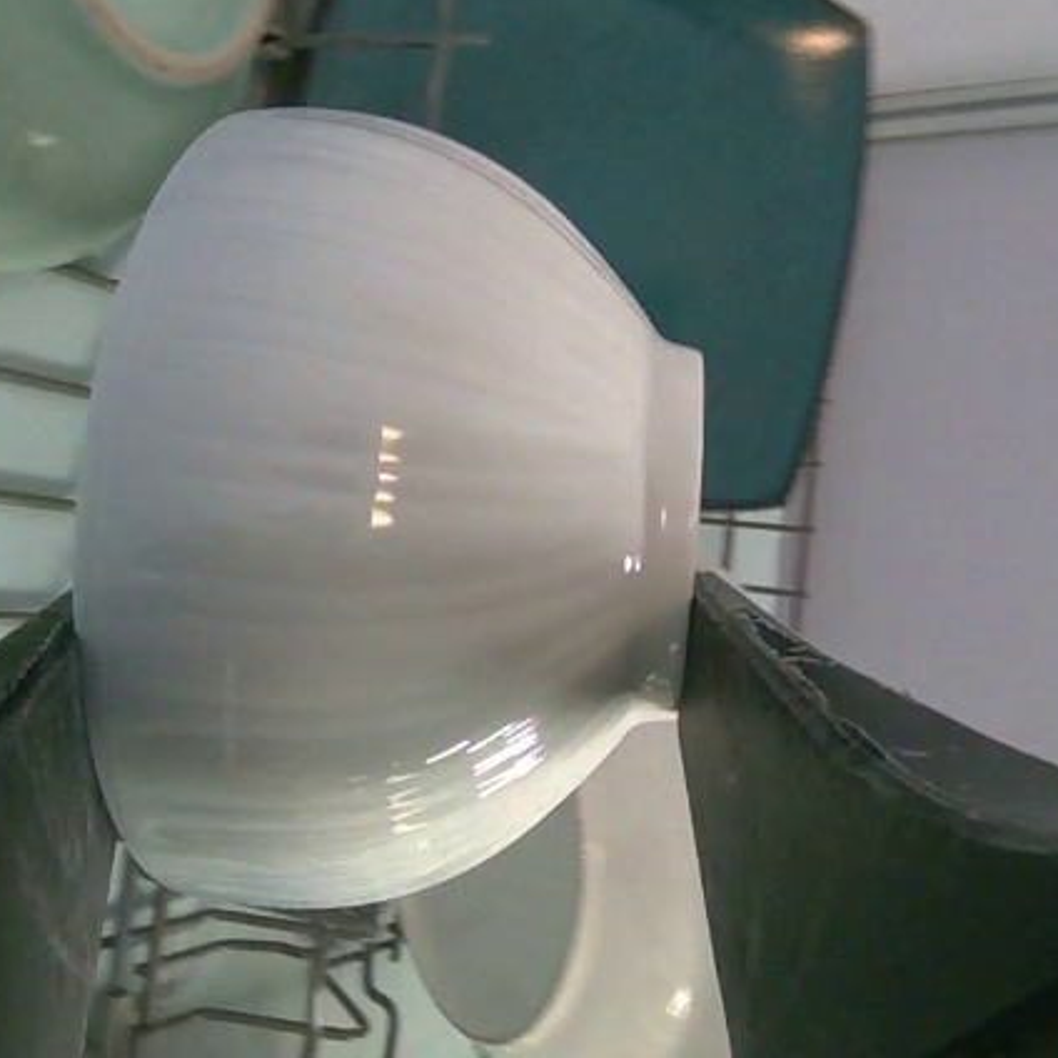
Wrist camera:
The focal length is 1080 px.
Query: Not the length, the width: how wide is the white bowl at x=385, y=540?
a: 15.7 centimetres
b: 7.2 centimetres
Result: b
